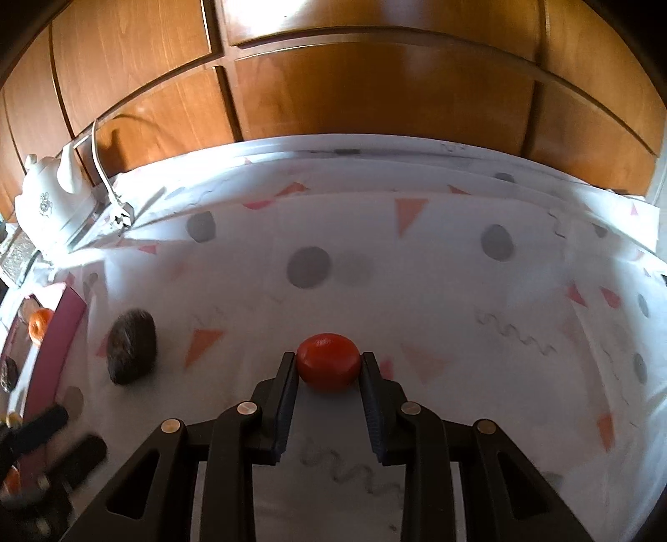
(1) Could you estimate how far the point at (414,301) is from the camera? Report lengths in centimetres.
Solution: Approximately 14.5 cm.
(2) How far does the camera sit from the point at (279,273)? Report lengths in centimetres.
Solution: Approximately 16.7 cm.
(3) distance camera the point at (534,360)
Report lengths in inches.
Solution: Approximately 4.4 in.
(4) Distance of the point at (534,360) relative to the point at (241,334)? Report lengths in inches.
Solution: Approximately 6.9 in.
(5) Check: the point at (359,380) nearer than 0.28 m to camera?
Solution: Yes.
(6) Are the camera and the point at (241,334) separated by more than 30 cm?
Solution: No.
